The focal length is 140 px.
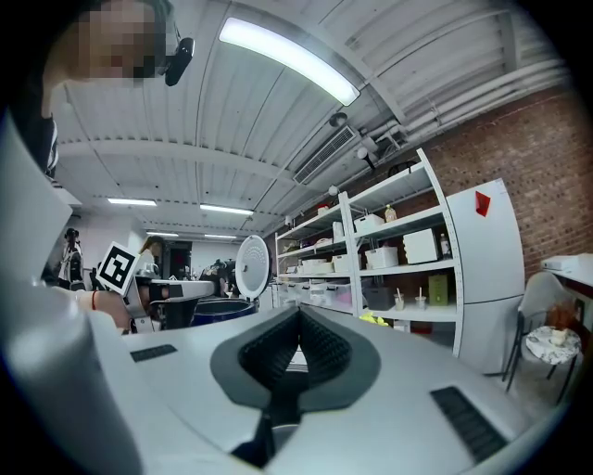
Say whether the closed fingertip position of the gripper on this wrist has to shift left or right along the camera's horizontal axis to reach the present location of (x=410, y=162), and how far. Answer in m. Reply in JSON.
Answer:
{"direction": "right", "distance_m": 0.983}

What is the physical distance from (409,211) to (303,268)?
1678mm

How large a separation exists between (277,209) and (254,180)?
1411 mm

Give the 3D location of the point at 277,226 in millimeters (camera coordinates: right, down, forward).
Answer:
(-738, -375, 4377)

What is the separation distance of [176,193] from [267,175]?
2.233m

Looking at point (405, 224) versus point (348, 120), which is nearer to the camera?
point (405, 224)

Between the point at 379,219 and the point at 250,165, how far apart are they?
1.947 m

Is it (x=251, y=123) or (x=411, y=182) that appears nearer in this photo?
(x=411, y=182)

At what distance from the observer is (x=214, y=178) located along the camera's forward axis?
2.283 meters

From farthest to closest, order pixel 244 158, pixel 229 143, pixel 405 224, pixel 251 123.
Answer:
pixel 244 158 → pixel 229 143 → pixel 251 123 → pixel 405 224

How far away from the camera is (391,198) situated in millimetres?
1458

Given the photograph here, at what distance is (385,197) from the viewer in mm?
1441

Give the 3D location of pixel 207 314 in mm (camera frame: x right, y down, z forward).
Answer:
(-244, 198, 300)

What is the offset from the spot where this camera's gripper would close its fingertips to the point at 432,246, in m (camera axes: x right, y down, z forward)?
(1.013, 0.005, 0.741)

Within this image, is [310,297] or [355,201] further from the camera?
[310,297]

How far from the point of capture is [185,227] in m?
4.301

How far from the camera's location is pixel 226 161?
1756 millimetres

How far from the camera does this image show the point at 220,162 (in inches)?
67.20

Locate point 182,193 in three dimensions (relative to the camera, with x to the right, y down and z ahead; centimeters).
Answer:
(-262.4, -100.1, 248.6)

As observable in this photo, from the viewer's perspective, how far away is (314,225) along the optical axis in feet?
7.549

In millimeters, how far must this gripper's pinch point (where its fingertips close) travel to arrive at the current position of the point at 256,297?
443

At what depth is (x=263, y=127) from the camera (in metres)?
1.467

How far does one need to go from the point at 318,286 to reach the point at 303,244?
96.6cm

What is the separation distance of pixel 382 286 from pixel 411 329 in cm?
64.1

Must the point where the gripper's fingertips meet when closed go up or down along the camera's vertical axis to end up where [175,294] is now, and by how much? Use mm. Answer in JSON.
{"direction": "down", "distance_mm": 29}

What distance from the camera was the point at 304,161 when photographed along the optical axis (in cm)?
215.4

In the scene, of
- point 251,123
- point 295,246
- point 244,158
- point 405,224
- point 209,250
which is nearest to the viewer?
point 405,224
